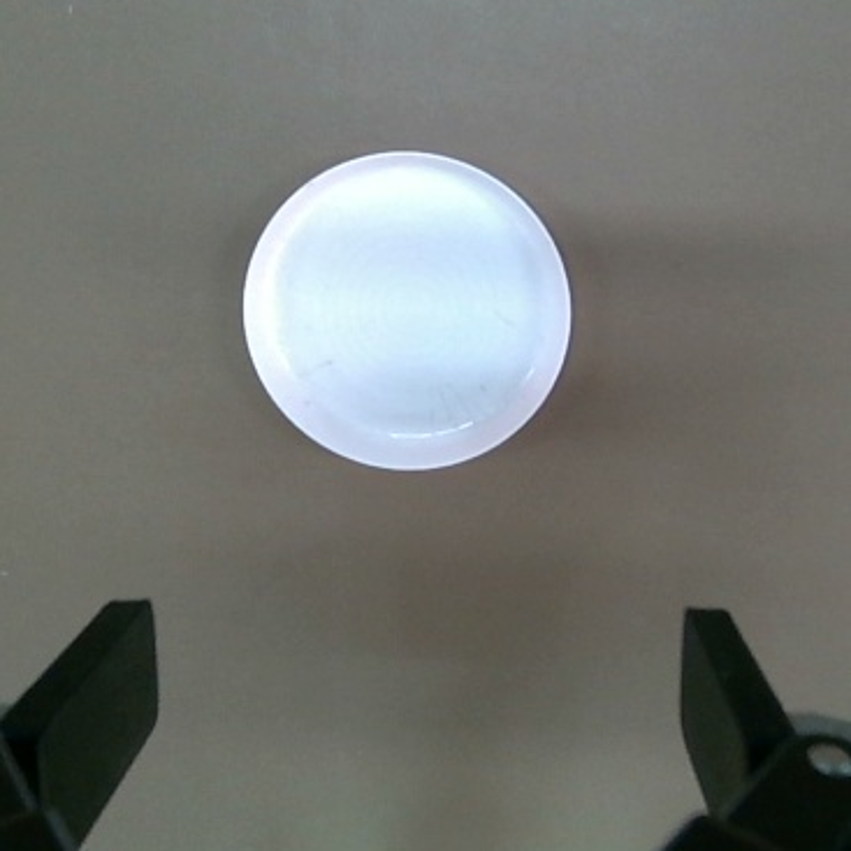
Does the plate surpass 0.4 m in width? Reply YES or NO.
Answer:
NO
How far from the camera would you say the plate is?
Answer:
It's 0.517 m away.
